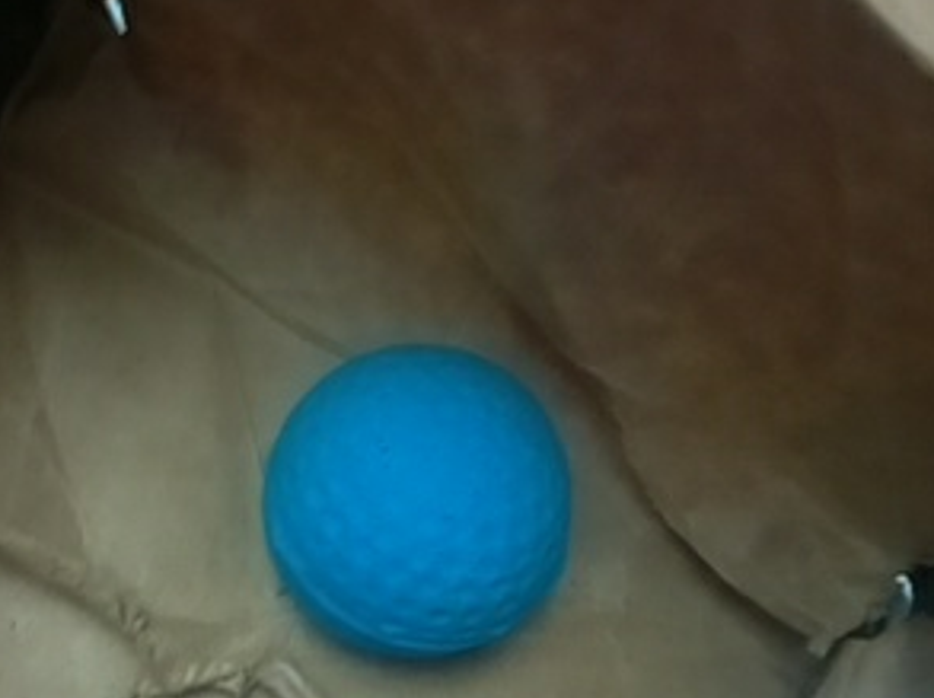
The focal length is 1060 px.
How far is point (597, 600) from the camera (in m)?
0.17
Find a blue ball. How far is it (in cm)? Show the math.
Pixel: (419, 495)
Endpoints: (417, 345), (417, 661)
Size in pixels = 661 - 345 = 316 px
Actual size ≈ 4.2 cm
Depth = focal length × actual size / size in pixels = 1060 × 4.2 / 316 = 14.1 cm
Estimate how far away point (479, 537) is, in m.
0.14
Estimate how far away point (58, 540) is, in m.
0.15
